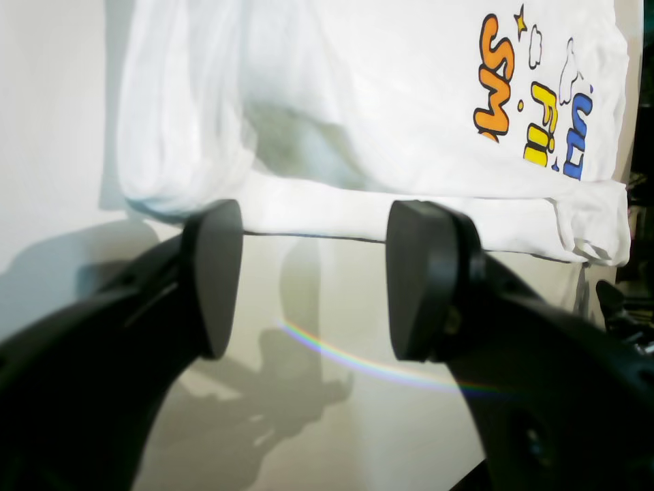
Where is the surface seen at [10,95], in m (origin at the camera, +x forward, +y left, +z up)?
(0.114, 0.098, 0.047)

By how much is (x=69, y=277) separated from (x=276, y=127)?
0.104 meters

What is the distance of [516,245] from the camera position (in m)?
0.355

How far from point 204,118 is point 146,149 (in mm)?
26

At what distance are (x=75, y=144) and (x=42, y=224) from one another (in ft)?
0.094

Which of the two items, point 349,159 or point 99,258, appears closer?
point 99,258

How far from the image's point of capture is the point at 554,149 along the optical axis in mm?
415

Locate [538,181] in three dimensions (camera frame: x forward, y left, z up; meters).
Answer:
(0.362, -0.208, 0.062)

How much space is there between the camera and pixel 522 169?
0.335 meters

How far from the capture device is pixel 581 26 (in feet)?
1.403

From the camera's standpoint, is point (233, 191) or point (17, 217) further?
point (233, 191)

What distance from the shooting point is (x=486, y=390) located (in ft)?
0.259

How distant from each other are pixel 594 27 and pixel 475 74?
318 millimetres

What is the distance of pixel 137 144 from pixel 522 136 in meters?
0.343

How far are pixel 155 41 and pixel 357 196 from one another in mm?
120

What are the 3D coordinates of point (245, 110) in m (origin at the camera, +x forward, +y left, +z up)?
(0.161, 0.035, 0.059)

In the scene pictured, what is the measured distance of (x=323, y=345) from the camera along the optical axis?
20.4cm

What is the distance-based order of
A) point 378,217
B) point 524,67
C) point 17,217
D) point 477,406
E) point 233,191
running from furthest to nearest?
point 524,67
point 378,217
point 233,191
point 17,217
point 477,406

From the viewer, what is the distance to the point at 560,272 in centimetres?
46.7

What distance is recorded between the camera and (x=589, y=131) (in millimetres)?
496

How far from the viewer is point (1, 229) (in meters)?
0.116

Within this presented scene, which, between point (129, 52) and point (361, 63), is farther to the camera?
point (361, 63)

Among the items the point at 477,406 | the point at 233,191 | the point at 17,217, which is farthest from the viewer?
the point at 233,191
